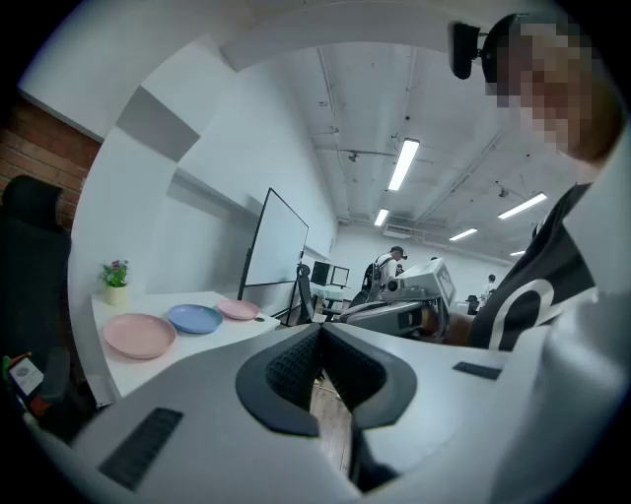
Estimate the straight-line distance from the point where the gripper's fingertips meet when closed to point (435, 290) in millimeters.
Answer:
149

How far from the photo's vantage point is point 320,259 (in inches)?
177.97

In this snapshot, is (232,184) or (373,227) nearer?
(232,184)

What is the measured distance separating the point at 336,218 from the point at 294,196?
11.965ft

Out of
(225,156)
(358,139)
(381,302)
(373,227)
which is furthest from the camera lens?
(373,227)

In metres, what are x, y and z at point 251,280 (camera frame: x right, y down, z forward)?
(-0.597, 0.262, 1.250)

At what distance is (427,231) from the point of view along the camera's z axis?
15.780 feet

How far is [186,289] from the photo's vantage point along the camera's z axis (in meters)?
0.913

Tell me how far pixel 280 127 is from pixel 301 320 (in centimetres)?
226.3

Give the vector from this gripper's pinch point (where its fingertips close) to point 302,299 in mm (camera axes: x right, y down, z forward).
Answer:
(-197, 502, 1521)

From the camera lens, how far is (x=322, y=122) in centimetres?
183.3

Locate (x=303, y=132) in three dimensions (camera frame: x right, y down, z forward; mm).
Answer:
(-239, -1803, 1908)

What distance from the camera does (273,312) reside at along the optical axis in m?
2.360

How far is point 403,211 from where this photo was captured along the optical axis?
4.398 metres

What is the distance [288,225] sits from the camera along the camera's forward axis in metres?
1.768

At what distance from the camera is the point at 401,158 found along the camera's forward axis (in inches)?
73.83

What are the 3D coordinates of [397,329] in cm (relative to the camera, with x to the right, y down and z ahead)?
(8.6, 8.6, 14.2)

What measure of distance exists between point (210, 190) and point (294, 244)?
1.263 metres

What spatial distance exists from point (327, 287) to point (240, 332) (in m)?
2.557

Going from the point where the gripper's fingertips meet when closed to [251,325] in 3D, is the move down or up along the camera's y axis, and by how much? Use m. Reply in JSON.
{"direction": "down", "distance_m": 0.332}

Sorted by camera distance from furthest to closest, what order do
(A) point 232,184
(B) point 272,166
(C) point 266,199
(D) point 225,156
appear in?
(B) point 272,166 → (C) point 266,199 → (A) point 232,184 → (D) point 225,156

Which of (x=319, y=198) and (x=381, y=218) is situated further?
(x=381, y=218)

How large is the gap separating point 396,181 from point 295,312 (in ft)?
10.851

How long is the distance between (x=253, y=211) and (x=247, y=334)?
111.8cm

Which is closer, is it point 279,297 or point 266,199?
point 266,199

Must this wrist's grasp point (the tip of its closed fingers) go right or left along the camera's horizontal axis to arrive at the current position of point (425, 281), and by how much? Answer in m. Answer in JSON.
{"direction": "right", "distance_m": 0.133}

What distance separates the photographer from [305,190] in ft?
8.026
